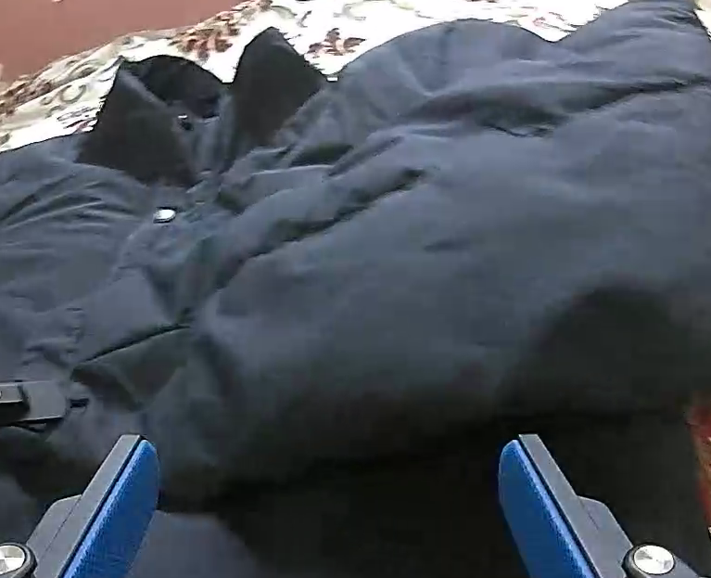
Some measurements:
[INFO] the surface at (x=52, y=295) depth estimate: 32.4 centimetres
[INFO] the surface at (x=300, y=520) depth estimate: 15.9 centimetres
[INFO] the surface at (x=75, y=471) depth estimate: 20.7 centimetres
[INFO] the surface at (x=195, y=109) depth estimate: 47.6 centimetres
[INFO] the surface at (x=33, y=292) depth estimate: 32.5 centimetres
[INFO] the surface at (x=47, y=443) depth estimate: 21.8 centimetres
